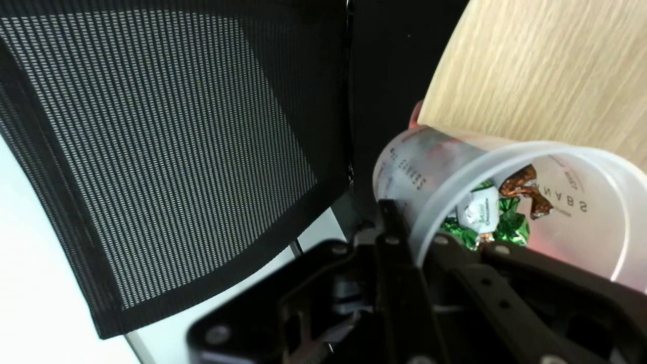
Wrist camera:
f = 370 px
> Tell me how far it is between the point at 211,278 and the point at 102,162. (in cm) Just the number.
23.4
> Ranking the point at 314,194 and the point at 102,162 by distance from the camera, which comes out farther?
point at 314,194
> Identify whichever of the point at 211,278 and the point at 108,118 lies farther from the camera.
point at 211,278
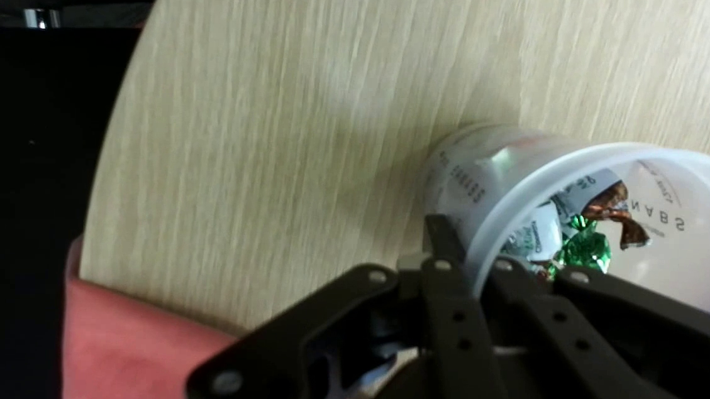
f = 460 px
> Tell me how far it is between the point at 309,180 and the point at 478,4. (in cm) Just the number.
11.3
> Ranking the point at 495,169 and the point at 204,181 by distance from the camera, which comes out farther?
point at 204,181
